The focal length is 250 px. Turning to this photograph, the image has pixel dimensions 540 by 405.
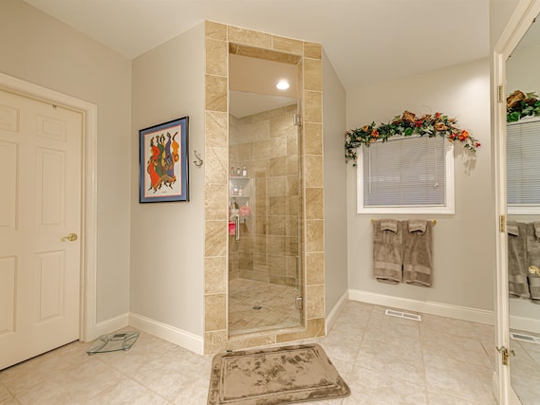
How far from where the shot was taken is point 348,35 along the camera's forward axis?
2.34 m

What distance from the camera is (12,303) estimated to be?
1.93 meters

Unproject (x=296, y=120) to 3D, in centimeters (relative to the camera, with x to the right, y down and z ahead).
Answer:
(26, -81, 250)

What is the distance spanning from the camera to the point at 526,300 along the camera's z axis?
4.05 ft

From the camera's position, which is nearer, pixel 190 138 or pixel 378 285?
pixel 190 138

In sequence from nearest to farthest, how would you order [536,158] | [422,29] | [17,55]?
1. [536,158]
2. [17,55]
3. [422,29]

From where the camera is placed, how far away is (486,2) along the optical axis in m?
1.95

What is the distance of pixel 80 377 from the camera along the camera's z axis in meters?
1.81

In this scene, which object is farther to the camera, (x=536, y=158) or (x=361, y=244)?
(x=361, y=244)

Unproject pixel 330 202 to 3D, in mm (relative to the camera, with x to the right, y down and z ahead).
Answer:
(649, -1, 2695)

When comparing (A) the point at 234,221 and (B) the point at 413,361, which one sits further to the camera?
(A) the point at 234,221

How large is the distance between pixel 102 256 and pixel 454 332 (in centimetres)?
345

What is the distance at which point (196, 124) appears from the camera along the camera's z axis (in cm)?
218

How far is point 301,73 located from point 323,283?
6.68 ft

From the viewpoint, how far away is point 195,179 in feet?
7.16

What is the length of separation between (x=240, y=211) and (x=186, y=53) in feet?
6.44

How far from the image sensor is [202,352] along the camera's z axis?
82.1 inches

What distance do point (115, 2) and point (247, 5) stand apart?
1.01 metres

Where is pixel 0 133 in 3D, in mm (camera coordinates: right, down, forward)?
(-1978, -510, 1875)

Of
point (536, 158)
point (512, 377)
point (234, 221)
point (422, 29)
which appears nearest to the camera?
point (536, 158)

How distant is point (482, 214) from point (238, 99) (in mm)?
3022

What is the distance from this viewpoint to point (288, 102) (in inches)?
125

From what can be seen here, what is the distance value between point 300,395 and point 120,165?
8.34 ft
